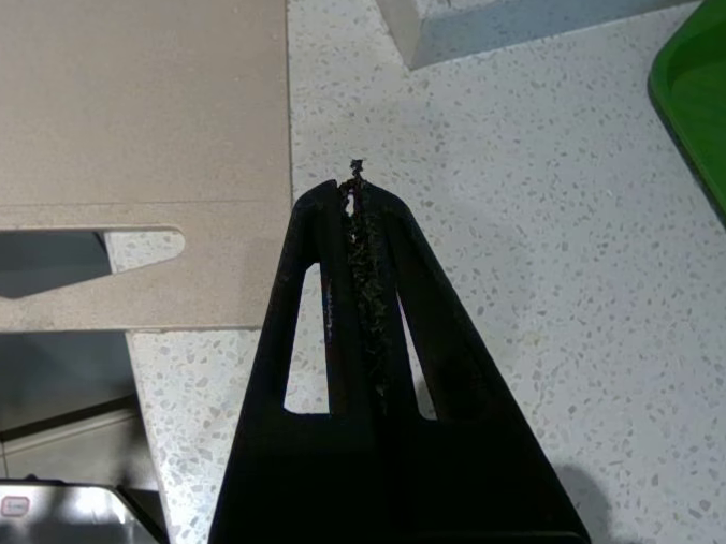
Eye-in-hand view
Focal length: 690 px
**Point (616,282) and point (443,188): distance in cm? Tell me briefly.**
Close to 9.0 centimeters.

**distance camera point (474,184)
Give it in cm. Tell me briefly.**
34.2 centimeters or so.

**For point (290,132) and point (173,487), whose distance to the camera is larger? Answer in a sentence.**
That's point (290,132).

**distance point (45,146) and point (290,132)
Give it in cm. Tell me briefly.**
12.0 centimeters

**What's the 3D distance point (474,184) to point (311,50) in cm? Tell me briefly.**
Around 10.9 centimeters.

**what is distance of point (311,50) to the camera
Give it in cm. Tell me briefly.**
About 35.8 centimeters.

**what is distance of point (443,188) to the camera
Give it in cm. Tell me briefly.**
About 34.0 centimeters from the camera.

**Say the depth of point (45,146). Give it in cm. Tell me briefly.**
Somewhere near 32.1 centimeters.

